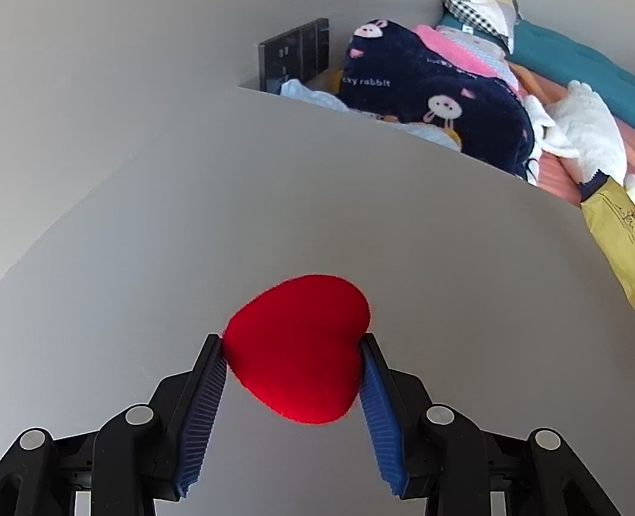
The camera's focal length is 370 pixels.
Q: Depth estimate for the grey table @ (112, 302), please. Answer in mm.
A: around 187 millimetres
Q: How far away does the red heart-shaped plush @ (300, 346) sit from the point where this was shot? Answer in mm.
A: around 102 millimetres
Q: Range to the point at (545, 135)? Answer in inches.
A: around 30 inches
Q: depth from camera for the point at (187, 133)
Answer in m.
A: around 0.30 metres
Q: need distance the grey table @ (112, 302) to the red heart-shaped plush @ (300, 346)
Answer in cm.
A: around 14 centimetres
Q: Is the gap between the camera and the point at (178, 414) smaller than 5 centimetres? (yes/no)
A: no
